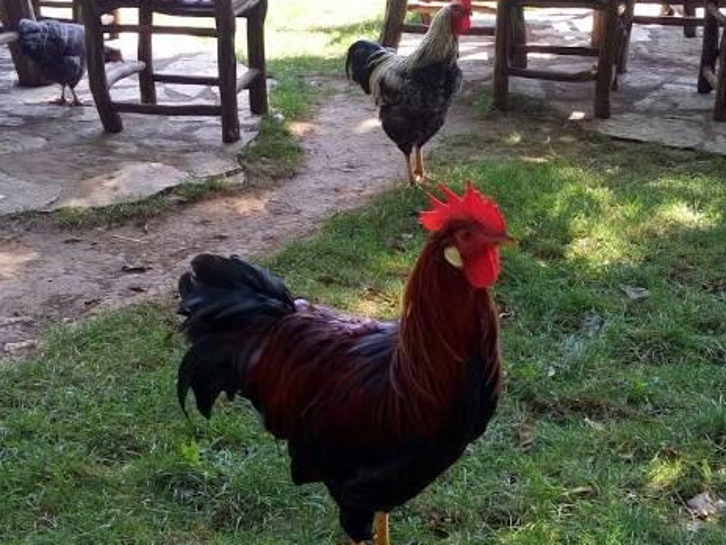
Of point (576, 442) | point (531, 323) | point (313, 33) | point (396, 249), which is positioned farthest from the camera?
point (313, 33)

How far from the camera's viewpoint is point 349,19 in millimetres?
9368

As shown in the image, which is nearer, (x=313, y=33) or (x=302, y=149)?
(x=302, y=149)

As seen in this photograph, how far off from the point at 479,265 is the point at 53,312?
97.6 inches

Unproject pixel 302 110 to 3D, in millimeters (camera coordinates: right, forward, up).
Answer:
(-395, 6691, 1062)

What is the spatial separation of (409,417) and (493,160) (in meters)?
3.64

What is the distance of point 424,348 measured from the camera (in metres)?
2.22

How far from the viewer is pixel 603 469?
3.08 metres

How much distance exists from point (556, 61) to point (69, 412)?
563 cm

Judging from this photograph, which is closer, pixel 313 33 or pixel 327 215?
pixel 327 215

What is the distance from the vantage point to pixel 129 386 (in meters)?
3.50

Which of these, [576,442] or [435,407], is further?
[576,442]

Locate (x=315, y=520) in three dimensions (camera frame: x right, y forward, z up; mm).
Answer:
(-135, 2887, -700)

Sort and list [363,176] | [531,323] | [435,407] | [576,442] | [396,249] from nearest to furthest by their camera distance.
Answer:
[435,407] < [576,442] < [531,323] < [396,249] < [363,176]

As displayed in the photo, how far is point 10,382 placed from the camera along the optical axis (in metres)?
3.52

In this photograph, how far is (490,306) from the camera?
223 centimetres

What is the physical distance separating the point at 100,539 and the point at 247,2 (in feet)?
13.0

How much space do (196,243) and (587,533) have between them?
2518 mm

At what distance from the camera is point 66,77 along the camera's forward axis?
643cm

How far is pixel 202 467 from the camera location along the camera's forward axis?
306 cm

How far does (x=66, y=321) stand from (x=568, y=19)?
6.52m

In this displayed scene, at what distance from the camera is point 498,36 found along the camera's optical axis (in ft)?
21.2

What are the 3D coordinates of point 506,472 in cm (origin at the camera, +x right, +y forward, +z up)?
(43, 307, -60)
